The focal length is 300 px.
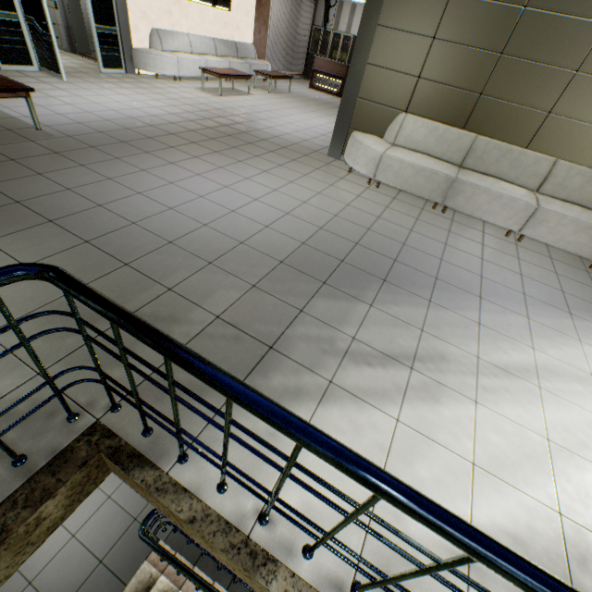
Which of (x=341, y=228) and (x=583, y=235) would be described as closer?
(x=341, y=228)

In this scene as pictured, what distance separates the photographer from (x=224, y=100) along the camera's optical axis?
8312mm

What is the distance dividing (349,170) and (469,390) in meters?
4.57

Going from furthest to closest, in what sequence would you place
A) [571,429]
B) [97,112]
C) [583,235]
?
[97,112]
[583,235]
[571,429]

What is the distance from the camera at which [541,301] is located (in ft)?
11.4

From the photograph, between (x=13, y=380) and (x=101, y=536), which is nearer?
(x=13, y=380)

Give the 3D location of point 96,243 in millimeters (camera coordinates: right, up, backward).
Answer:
(-1832, 480, -2721)

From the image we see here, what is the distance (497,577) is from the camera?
1446 millimetres

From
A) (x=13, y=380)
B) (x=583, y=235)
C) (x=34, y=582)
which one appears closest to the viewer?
(x=13, y=380)

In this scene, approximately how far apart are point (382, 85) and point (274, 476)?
240 inches

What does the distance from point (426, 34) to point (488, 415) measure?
5.51 m

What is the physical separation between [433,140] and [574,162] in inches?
82.2

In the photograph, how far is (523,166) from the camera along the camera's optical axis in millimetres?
4676

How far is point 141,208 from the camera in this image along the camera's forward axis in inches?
130

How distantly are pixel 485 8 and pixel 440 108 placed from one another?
1225 millimetres

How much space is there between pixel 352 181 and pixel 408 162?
3.14ft

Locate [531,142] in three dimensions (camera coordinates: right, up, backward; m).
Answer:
(3.70, 2.41, -4.65)

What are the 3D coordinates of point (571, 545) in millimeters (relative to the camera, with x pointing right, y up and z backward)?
(1502, -1360, -1615)

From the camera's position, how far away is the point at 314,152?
20.4 ft

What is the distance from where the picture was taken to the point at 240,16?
1098 centimetres

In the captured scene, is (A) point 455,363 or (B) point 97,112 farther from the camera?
(B) point 97,112

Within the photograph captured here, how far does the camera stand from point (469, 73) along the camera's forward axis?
15.0 ft

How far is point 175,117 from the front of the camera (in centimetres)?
620
